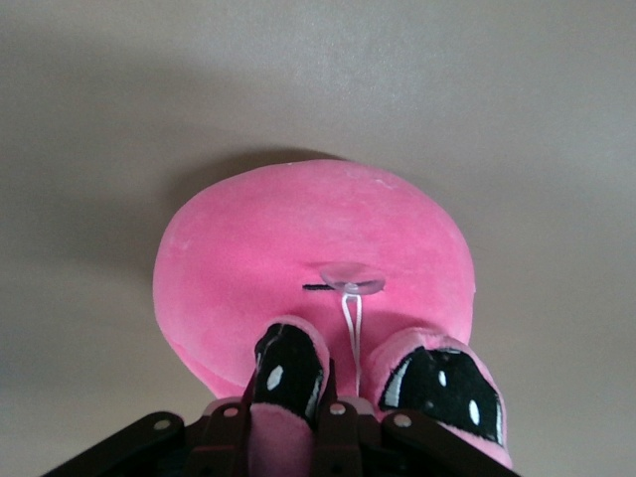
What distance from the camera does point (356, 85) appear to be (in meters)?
0.25

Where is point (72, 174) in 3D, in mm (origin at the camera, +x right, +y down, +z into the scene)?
(-153, -41, 235)

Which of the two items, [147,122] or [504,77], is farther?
[504,77]

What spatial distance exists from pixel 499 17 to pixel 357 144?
0.12 meters

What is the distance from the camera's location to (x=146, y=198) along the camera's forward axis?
0.25 m

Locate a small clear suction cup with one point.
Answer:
(352, 280)

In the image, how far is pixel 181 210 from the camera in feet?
0.75

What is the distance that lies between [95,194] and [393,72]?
0.21 m

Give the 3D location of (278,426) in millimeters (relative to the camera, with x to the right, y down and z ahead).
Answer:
(-12, 53, 108)

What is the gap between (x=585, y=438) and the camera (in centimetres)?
46.5

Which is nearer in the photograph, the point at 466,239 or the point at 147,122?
the point at 147,122

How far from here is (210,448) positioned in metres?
0.09

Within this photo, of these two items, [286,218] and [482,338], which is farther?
[482,338]

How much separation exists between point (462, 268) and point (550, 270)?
144mm

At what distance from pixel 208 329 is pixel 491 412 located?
0.13 metres

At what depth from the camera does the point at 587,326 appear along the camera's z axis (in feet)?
1.26

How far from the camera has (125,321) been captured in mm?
284

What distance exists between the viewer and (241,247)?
0.20 m
